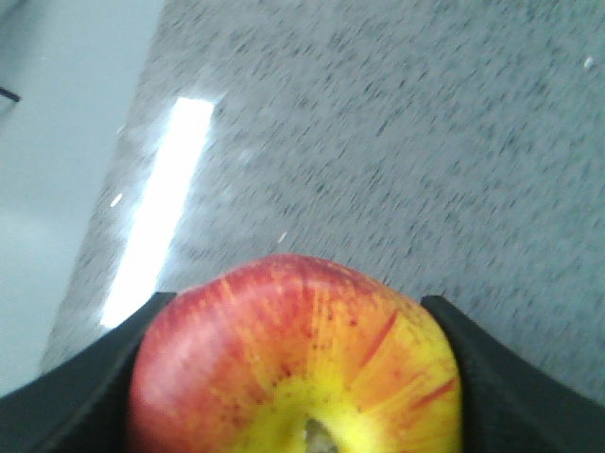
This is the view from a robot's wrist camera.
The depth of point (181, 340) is 3 in.
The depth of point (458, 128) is 10 in.
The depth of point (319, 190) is 10 in.
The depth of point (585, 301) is 9 in.
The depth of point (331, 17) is 11 in.
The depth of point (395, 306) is 3 in.
